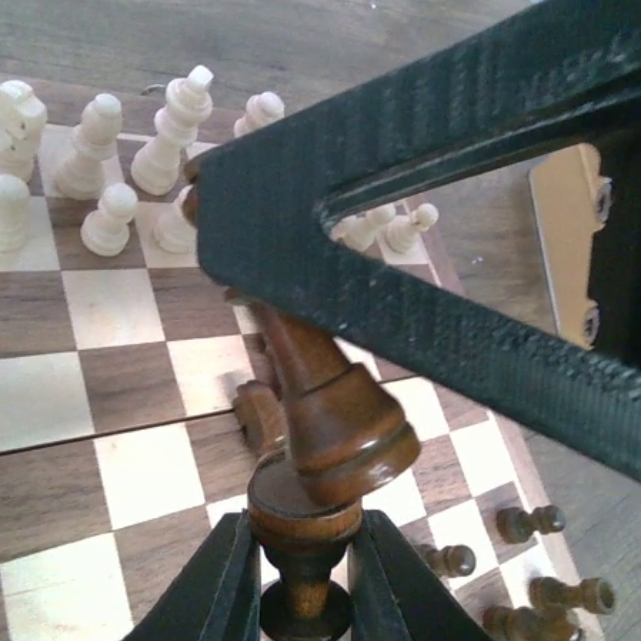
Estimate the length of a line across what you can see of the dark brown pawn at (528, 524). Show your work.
Real size ≈ 2.8 cm
Edge pixels: (497, 526), (564, 523)
Size in the image = √((564 − 497)² + (526 − 523)²) = 67 px
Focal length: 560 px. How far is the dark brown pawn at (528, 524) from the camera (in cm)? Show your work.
Depth = focal length × real size ÷ size in the image = 560 × 2.8 ÷ 67 = 23.4 cm
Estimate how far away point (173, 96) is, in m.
0.187
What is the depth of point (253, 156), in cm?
6.3
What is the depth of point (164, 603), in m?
0.063
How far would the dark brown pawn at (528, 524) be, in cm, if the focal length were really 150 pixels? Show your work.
Depth = focal length × real size ÷ size in the image = 150 × 2.8 ÷ 67 = 6.3 cm
